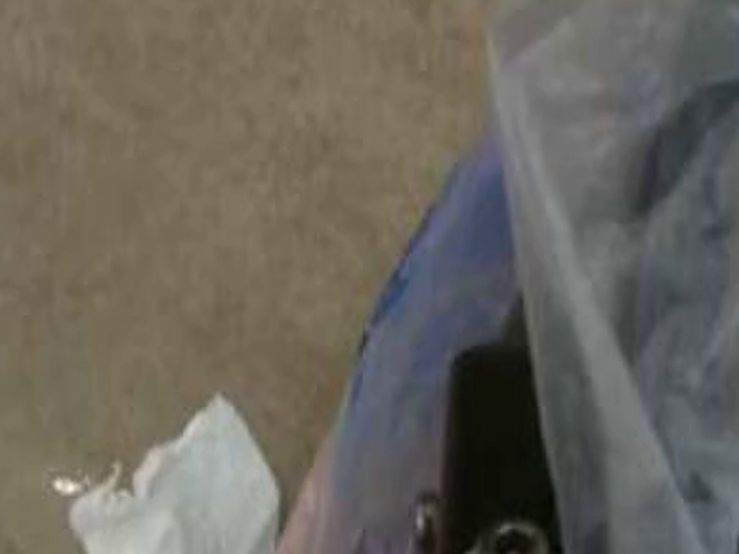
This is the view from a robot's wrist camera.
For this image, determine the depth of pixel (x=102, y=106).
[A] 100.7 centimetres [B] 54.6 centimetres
[B] 54.6 centimetres

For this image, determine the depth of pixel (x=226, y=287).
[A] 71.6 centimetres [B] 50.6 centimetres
[B] 50.6 centimetres

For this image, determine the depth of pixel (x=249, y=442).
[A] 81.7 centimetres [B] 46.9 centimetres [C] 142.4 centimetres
[B] 46.9 centimetres

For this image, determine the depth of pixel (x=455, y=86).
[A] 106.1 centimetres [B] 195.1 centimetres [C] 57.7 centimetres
[C] 57.7 centimetres

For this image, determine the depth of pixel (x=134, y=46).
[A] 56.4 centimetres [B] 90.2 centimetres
[A] 56.4 centimetres

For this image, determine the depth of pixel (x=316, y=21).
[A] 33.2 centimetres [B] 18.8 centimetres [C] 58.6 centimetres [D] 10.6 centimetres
[C] 58.6 centimetres

